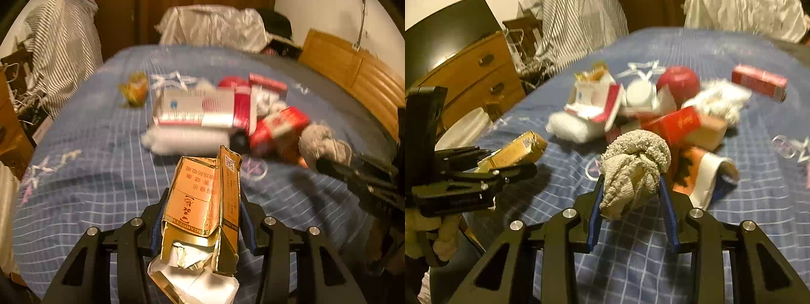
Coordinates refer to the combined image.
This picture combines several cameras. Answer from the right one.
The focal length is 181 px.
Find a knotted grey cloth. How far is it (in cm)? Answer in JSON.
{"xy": [633, 164], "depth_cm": 11.0}
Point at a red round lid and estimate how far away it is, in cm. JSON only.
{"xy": [678, 83], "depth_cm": 25.9}
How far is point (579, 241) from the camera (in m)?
0.06
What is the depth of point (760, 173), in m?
0.15
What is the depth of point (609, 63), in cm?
53.8
